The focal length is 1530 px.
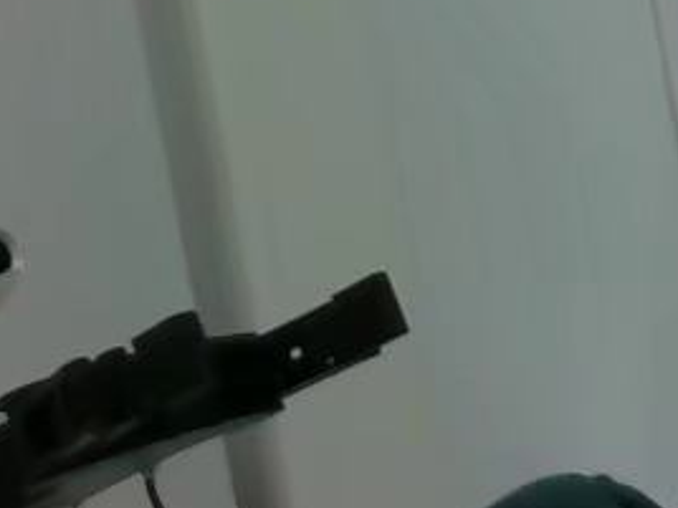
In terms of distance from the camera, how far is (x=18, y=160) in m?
1.441

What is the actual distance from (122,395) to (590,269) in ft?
1.618

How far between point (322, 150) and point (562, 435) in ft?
1.160

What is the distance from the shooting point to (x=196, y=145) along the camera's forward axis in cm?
147.6

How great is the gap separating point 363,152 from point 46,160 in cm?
40.6

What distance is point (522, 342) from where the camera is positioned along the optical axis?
1006 mm

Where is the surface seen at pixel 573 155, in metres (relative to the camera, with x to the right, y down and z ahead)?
(0.140, -0.059, 0.907)

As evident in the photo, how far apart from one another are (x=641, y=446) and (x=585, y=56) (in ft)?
0.765

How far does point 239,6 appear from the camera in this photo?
1324 millimetres

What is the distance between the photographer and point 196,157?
1478 mm

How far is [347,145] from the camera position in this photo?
1.186m

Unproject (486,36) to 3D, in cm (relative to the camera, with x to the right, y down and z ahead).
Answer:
(9.4, -13.9, 96.9)

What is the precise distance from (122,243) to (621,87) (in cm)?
71.3

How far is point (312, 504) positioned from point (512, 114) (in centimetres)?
56.1

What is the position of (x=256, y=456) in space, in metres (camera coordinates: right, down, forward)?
(-0.080, 0.197, 1.496)

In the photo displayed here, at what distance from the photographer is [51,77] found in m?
1.441

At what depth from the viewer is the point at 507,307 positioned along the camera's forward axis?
39.94 inches

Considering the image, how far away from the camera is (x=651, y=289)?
863 millimetres
